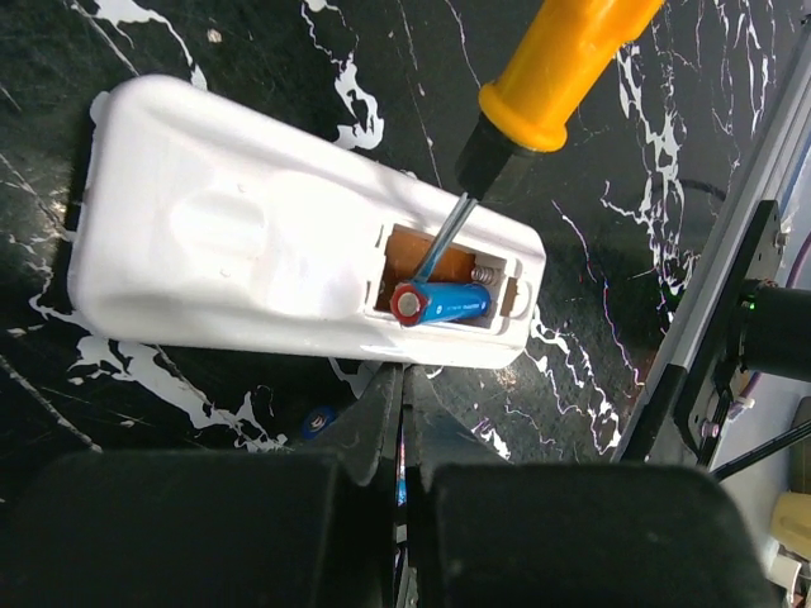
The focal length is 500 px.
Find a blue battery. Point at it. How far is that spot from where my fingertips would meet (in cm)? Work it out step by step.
Where the fingertips would meet: at (400, 372), depth ≈ 14.9 cm
Blue battery: at (418, 303), depth ≈ 12.7 cm
Ahead = object depth − fingertip depth = 12.7 − 14.9 = -2.2 cm
Right of the fingertips ≈ 0.5 cm
Down from the fingertips ≈ -2.1 cm
Total distance = √(ahead² + right² + down²) = √((-2.2)² + 0.5² + (-2.1)²) = 3.1 cm
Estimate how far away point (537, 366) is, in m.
0.208
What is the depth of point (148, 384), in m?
0.107
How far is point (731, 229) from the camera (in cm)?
34.6
